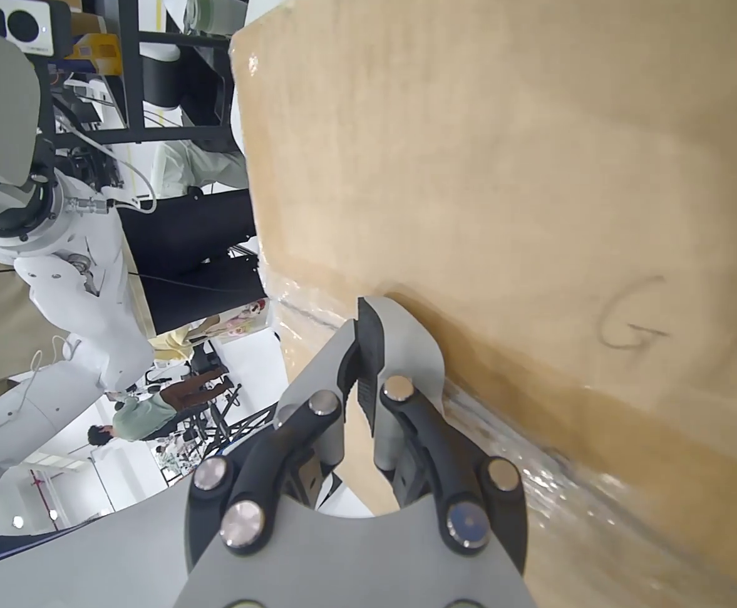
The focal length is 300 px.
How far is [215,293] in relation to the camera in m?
0.835

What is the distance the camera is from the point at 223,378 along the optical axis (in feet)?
9.653

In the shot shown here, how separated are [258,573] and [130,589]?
0.442 metres

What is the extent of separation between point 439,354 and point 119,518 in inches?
21.28

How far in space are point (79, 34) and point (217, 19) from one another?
25.2 cm

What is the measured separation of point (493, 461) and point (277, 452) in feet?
0.160

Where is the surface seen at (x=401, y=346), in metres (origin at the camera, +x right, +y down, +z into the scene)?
(0.010, 0.013, 0.090)

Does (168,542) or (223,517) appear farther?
(168,542)

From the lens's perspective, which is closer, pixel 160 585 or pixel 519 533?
pixel 519 533

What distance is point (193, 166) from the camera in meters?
1.151

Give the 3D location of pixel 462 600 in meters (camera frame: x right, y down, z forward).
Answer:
(0.016, 0.050, 0.049)

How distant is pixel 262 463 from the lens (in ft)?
0.221

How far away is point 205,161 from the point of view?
116.6 cm

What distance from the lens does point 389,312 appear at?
10.6 cm

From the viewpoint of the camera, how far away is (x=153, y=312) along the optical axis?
0.747 metres

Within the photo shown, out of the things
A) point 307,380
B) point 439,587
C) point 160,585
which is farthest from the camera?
point 160,585

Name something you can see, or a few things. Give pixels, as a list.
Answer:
- faint pencil scribble [629, 325]

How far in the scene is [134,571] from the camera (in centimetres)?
32.2
